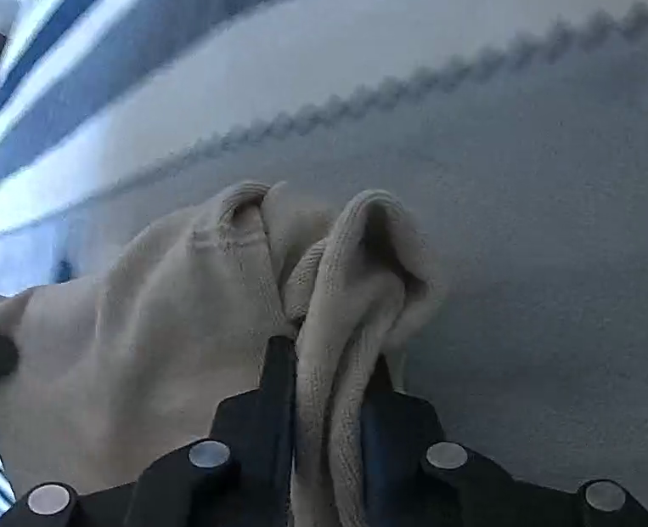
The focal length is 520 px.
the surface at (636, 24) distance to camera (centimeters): 13
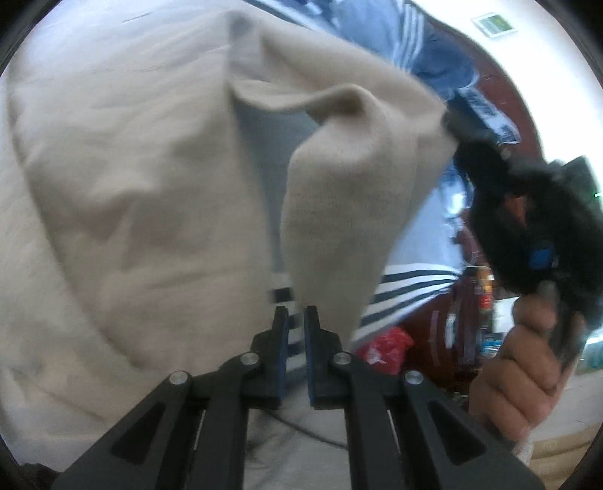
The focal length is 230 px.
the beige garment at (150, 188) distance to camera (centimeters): 11
